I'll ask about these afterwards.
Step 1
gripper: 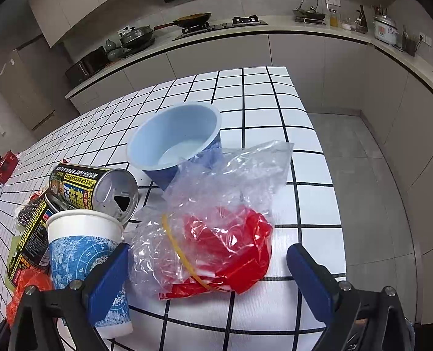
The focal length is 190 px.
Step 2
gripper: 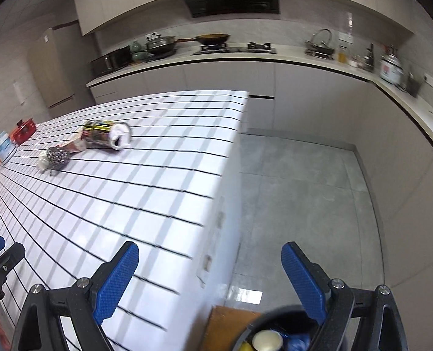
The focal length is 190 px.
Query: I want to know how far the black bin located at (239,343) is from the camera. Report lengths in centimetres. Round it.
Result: 23cm
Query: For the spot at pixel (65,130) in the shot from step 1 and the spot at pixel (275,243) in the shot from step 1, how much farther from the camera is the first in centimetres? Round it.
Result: 29cm
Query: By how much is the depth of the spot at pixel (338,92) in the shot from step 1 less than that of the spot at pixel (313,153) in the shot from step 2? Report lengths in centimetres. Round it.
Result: 30cm
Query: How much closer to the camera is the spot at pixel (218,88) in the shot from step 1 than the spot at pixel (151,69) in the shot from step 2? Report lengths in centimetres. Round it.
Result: 123cm
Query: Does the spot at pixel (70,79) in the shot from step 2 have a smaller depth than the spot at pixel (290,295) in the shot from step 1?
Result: nope
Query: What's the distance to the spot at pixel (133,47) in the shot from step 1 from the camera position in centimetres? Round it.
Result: 134cm
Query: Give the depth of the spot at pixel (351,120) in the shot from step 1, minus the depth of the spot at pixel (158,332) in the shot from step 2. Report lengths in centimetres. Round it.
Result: 123cm
